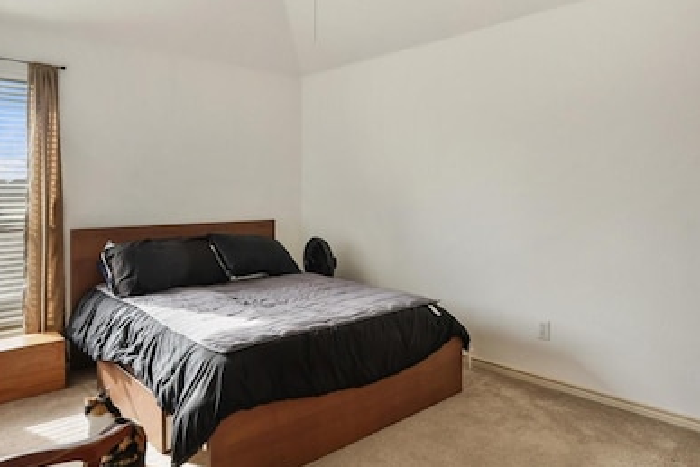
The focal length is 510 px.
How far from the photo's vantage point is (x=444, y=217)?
3.98 meters

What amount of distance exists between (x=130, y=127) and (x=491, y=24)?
9.36 feet

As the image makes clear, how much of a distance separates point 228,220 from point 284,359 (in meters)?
2.47

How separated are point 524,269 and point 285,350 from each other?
1874 millimetres

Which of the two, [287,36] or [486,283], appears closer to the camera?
[486,283]

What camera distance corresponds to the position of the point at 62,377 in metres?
3.44

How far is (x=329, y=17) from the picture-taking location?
13.3 feet

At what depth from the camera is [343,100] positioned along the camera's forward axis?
15.4 ft

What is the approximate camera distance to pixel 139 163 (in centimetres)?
406

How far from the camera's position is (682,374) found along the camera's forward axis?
290 cm

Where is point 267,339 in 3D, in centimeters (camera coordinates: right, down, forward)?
(-38, 48, 243)

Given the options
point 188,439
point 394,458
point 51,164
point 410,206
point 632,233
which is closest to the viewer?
point 188,439

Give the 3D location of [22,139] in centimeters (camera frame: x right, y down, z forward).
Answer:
(-225, -66, 350)

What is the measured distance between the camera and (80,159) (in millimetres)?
3763

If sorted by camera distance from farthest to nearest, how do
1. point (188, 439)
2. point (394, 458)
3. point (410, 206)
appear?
point (410, 206) → point (394, 458) → point (188, 439)

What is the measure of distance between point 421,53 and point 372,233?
5.20 ft

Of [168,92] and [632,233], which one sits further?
[168,92]

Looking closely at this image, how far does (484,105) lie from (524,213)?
2.74 feet

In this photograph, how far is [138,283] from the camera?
3.46 metres

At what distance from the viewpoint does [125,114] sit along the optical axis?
396cm

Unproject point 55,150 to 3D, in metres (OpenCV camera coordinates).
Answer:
(-2.07, -0.59, 3.58)

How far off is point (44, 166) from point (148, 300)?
1.26 m
